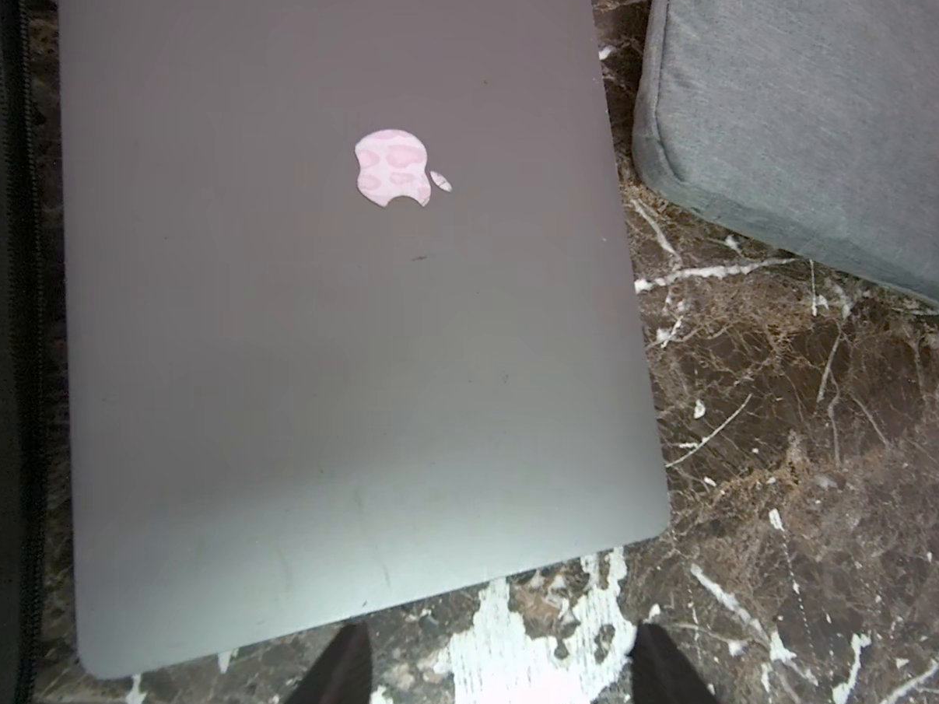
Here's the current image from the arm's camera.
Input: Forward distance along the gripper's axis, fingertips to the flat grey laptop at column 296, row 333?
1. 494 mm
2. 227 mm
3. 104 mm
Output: 3
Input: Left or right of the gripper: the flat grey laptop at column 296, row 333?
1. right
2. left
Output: 2
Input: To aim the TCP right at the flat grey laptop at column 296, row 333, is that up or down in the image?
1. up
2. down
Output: 1
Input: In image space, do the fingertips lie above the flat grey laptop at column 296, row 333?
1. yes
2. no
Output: 2
